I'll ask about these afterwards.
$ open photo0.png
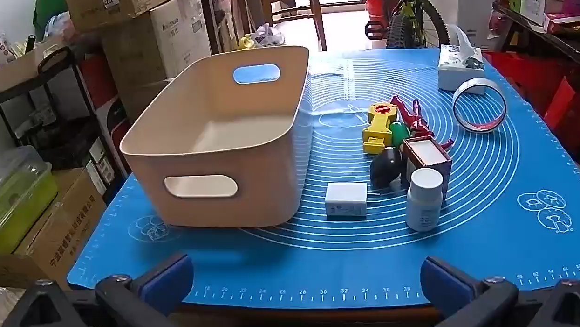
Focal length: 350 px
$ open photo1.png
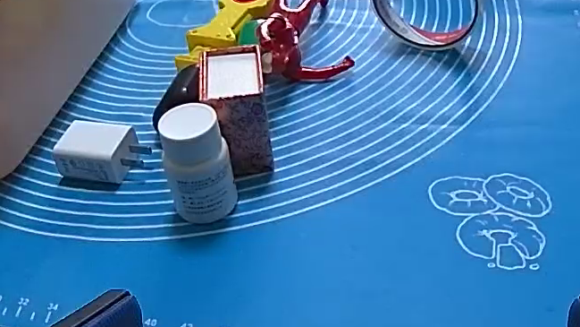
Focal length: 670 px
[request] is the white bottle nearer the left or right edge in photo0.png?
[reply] right
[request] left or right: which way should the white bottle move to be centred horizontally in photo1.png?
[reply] right
